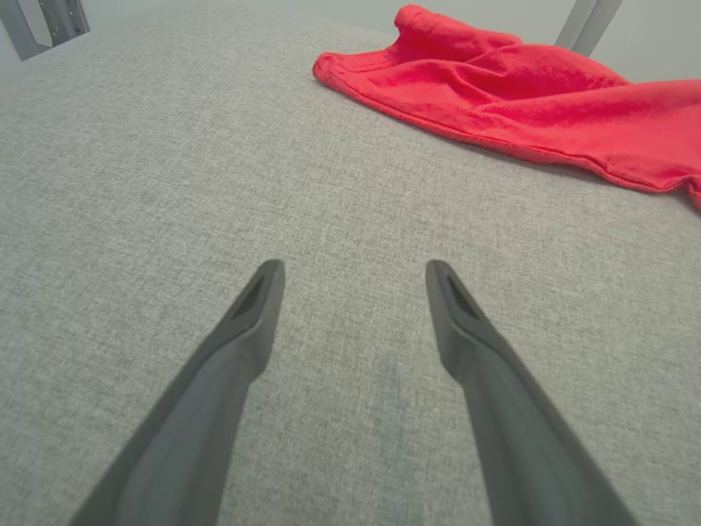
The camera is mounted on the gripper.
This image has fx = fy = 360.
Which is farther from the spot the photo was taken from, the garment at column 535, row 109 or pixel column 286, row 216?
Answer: The farther one is the garment at column 535, row 109.
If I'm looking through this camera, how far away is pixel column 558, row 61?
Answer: I'd estimate 249 millimetres.
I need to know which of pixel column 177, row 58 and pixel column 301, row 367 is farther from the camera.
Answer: That would be pixel column 177, row 58.
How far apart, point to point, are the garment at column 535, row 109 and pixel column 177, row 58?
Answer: About 259 millimetres.
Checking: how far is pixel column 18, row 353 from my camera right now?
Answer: Estimated at 123 millimetres.
